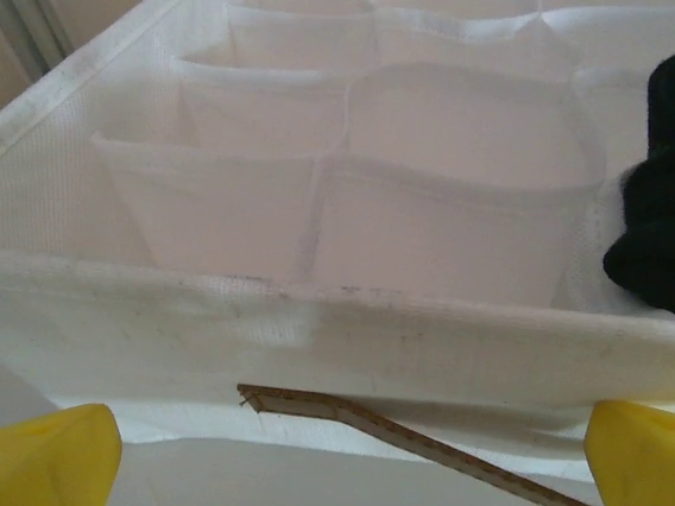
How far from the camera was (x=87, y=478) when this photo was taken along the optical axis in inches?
3.35

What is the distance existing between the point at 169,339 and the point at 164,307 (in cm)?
1.3

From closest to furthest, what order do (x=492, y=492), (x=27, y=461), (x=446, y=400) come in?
(x=27, y=461) < (x=446, y=400) < (x=492, y=492)

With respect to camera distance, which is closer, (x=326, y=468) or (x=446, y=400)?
(x=446, y=400)

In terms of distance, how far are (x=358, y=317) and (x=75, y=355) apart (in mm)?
74

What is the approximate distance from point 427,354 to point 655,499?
4.2 cm

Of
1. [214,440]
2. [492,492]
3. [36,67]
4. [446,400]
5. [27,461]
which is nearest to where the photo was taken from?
[27,461]

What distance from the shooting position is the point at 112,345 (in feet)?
0.34

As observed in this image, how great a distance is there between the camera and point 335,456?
0.535ft

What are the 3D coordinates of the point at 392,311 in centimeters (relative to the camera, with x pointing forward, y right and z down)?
(7.8, 0.9, 1.0)

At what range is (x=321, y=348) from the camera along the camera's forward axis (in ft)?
0.30

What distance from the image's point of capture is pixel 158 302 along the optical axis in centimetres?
8.6

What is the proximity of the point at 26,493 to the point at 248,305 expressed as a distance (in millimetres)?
43

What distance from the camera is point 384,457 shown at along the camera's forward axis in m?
0.16

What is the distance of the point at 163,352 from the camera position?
102 mm

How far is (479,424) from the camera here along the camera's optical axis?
0.352 ft

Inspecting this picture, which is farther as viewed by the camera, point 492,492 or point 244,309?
point 492,492

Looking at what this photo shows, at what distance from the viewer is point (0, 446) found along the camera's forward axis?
0.246 ft

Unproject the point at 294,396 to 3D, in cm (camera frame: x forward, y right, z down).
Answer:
(10.8, -1.0, 3.3)

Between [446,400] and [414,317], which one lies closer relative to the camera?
[414,317]

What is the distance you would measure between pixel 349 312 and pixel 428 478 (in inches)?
4.10

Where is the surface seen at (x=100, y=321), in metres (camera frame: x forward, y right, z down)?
(0.095, -0.048, 0.014)

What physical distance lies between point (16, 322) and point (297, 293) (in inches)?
2.64
